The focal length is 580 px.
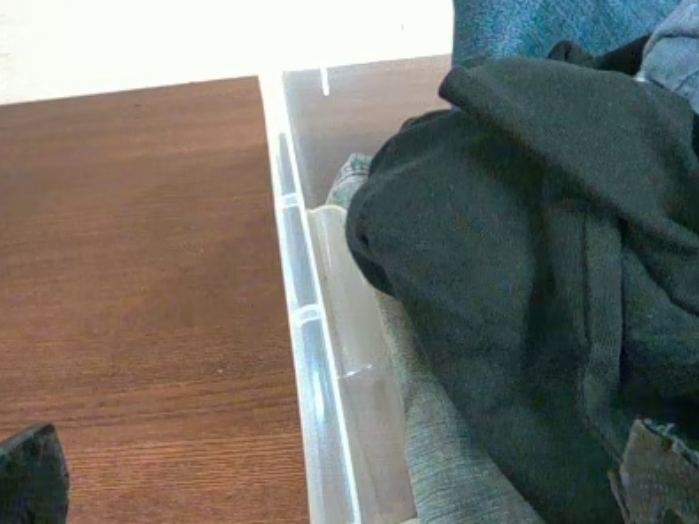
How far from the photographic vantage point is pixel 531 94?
0.14 m

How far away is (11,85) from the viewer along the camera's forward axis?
1.970 ft

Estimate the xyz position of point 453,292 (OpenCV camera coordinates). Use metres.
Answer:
(0.026, 0.008, 0.141)

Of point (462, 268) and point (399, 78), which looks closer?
point (462, 268)

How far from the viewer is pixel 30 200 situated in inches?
17.90

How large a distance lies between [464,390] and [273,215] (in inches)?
11.02

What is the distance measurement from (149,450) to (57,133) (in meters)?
0.39

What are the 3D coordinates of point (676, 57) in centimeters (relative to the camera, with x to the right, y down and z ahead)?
(9.1, -5.7, 15.7)

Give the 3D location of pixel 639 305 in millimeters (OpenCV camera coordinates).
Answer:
(66, 10, 131)

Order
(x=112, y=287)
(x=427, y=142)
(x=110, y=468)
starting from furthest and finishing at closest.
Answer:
(x=112, y=287), (x=110, y=468), (x=427, y=142)

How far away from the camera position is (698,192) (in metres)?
0.14

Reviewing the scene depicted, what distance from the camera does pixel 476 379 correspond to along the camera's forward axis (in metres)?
0.14

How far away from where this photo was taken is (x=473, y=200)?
143mm

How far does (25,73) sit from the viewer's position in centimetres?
59.2

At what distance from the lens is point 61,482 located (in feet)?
0.31

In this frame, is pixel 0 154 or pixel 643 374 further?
pixel 0 154

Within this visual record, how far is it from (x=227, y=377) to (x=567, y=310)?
20.8 centimetres

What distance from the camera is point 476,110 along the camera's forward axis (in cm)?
13.9

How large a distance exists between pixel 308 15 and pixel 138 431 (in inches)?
17.14

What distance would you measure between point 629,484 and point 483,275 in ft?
0.19

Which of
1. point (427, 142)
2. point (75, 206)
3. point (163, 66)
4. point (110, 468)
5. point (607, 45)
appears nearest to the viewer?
point (427, 142)

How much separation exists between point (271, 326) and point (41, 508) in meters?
0.24
